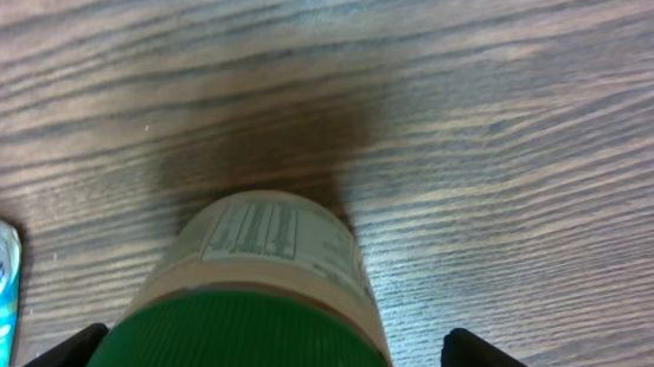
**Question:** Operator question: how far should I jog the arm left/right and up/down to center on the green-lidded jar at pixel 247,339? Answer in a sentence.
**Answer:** Slide 6 mm to the left and 27 mm up.

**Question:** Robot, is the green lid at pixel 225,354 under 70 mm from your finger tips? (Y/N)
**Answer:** Y

